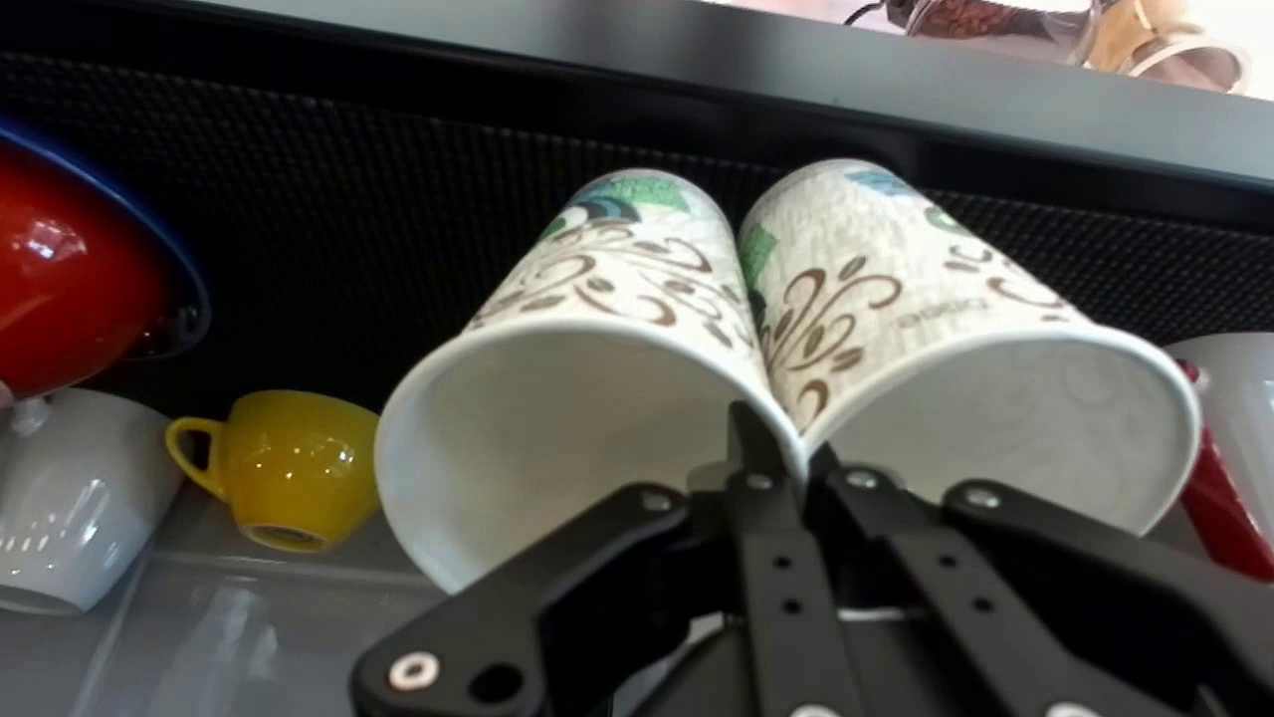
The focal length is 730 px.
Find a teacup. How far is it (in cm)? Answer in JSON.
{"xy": [302, 463], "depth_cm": 36.7}
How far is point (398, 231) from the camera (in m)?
0.265
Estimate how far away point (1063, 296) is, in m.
0.275
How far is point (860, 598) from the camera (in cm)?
11.2
